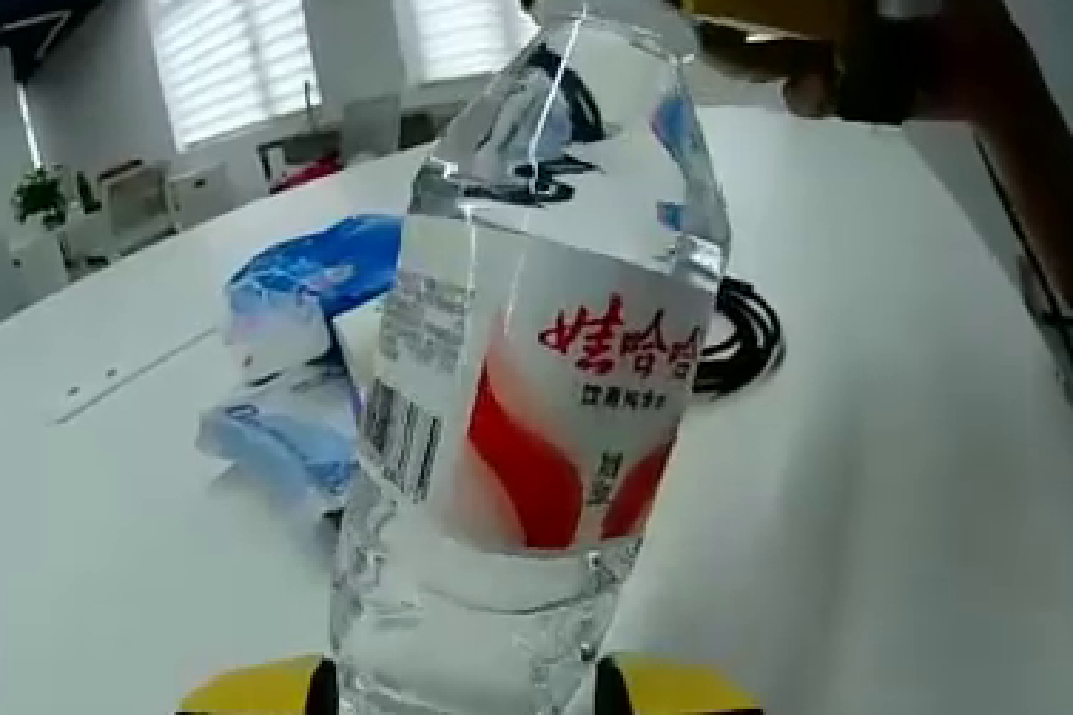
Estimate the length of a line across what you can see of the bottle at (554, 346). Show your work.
Actual size ≈ 5.4 cm
Endpoints: (385, 307), (693, 379)
Size in the image = √((693 − 385)² + (379 − 307)²) = 316 px
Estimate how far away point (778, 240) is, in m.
0.434
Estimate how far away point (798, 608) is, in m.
0.153
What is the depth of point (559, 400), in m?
0.092
